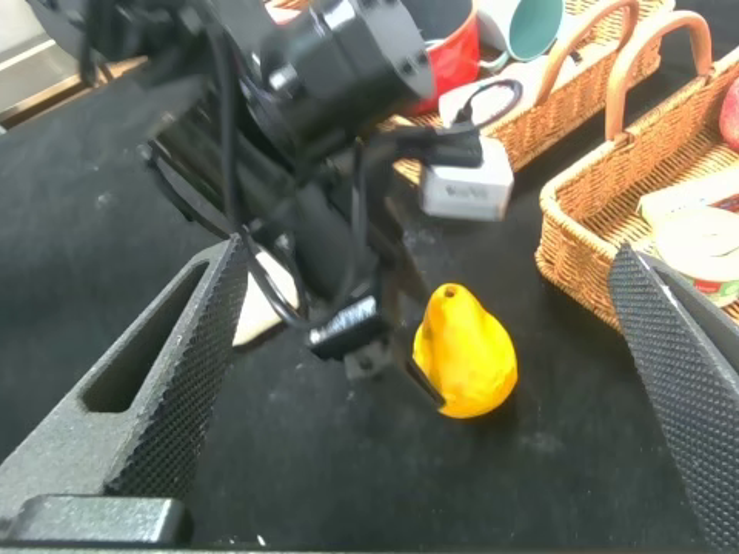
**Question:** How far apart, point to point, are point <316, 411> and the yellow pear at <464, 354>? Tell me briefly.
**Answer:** Close to 12.0 cm.

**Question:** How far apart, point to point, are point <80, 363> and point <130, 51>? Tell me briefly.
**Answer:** Close to 29.8 cm.

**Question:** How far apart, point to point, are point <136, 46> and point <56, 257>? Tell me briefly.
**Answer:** Close to 37.7 cm.

